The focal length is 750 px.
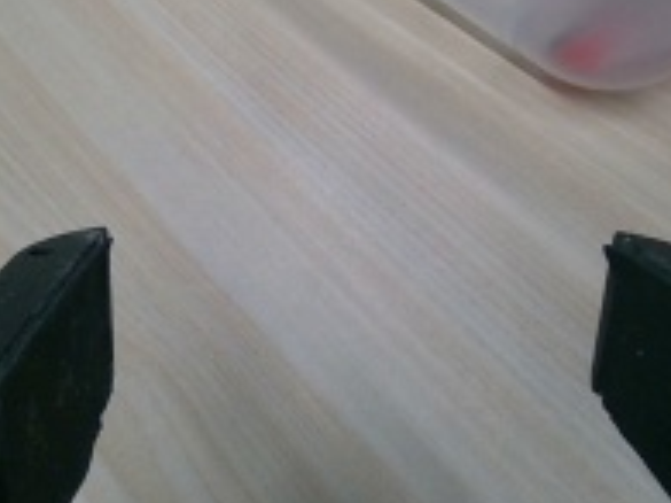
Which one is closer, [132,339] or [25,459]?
[25,459]

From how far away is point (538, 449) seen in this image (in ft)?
0.470

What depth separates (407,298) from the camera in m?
0.158

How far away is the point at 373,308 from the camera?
0.516ft

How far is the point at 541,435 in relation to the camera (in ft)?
0.474

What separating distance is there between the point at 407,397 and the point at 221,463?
0.124ft

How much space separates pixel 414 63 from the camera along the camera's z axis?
19.1cm

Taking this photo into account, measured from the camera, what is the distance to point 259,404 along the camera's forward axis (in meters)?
0.147

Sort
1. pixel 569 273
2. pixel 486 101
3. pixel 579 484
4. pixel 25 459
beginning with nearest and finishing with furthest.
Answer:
pixel 25 459 → pixel 579 484 → pixel 569 273 → pixel 486 101

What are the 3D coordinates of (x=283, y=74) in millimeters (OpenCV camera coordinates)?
(-13, -45, 189)

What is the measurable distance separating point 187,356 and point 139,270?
23 mm

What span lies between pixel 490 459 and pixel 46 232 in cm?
10.6

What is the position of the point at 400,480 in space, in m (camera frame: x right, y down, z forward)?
(0.012, 0.042, 0.140)

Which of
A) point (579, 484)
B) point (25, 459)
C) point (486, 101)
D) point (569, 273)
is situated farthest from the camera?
point (486, 101)

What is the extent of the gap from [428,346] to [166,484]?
57 millimetres

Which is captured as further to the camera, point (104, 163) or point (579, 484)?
point (104, 163)

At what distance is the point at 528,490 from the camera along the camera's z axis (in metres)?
0.139

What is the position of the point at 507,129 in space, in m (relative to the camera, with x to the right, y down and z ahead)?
(0.041, -0.029, 0.180)

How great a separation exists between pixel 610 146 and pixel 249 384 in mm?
100

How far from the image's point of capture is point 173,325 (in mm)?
155

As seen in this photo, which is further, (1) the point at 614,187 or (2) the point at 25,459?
(1) the point at 614,187

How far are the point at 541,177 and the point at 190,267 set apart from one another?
82mm

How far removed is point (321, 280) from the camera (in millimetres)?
160
